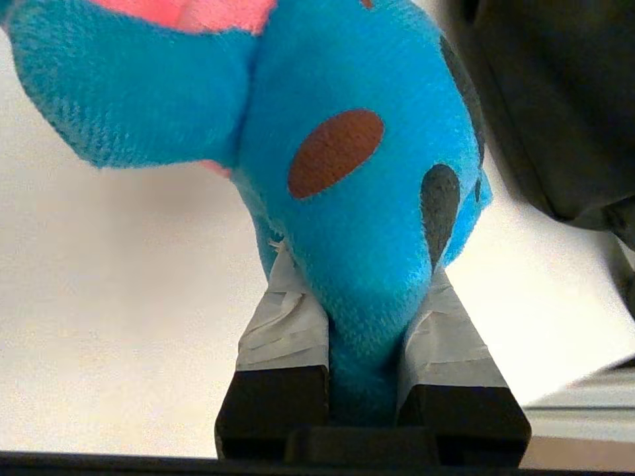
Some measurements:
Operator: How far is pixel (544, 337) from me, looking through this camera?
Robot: 0.314 m or so.
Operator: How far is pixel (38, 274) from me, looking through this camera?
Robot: 0.206 m or so.
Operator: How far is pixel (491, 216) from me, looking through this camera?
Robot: 0.342 m or so.
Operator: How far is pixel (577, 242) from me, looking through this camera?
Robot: 0.371 m or so.
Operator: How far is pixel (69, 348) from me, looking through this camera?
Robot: 0.198 m or so.
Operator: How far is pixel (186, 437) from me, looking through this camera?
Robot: 0.201 m or so.
